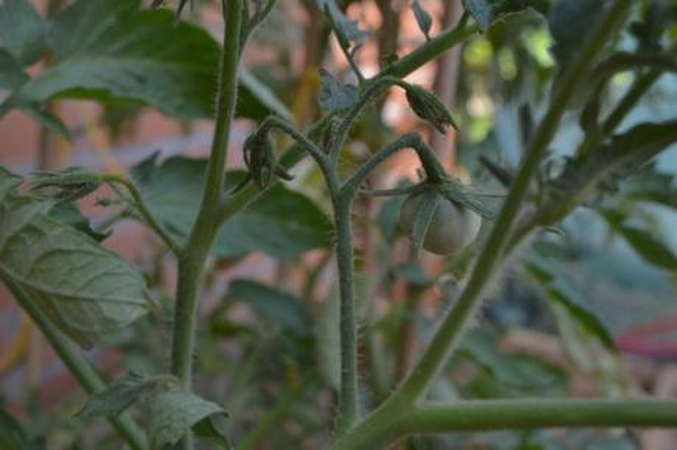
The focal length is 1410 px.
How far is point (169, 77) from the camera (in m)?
0.449
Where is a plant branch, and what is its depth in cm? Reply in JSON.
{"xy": [389, 152], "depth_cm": 32.4}
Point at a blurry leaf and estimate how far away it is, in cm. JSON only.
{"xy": [247, 225], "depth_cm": 46.4}
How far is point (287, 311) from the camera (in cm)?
57.1
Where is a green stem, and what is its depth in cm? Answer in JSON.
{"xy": [345, 312], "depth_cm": 31.8}
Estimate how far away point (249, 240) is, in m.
0.460
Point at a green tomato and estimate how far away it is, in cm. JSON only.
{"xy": [443, 225], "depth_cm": 33.7}
